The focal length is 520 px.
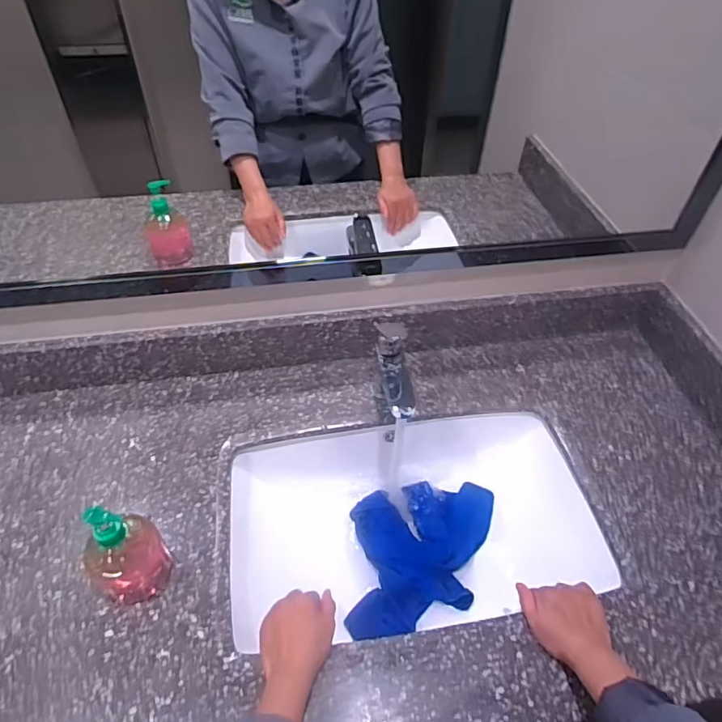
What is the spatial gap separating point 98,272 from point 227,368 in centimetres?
40.0

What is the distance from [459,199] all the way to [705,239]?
1.928ft

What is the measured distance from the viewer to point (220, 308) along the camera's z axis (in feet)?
3.280

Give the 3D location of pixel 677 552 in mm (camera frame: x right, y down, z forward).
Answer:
(436, 263, 722)

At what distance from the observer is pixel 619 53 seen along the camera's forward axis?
40.27 inches

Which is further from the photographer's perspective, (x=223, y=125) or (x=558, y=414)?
(x=223, y=125)

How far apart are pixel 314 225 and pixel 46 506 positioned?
818 mm

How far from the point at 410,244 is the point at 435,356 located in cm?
47.0

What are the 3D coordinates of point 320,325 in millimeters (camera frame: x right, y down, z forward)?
(-67, -58, 865)

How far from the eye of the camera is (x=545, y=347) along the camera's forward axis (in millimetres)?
969

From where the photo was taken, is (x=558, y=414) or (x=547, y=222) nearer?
(x=558, y=414)

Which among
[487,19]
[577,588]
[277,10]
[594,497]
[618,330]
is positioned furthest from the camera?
[487,19]

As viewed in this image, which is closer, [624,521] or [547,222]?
[624,521]

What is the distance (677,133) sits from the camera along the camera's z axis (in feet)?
2.818

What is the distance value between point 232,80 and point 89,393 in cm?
77.1

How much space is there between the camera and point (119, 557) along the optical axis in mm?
609

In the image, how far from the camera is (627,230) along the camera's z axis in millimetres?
1005

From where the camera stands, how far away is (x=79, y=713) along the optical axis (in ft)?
1.886

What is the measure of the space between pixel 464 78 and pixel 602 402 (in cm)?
189.8

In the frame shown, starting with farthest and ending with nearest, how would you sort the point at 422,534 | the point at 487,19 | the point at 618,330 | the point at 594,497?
the point at 487,19 → the point at 618,330 → the point at 422,534 → the point at 594,497

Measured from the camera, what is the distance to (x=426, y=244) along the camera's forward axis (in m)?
1.307

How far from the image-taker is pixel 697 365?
0.875 metres

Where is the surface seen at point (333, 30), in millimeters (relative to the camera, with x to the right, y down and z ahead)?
(-59, -722, 1145)
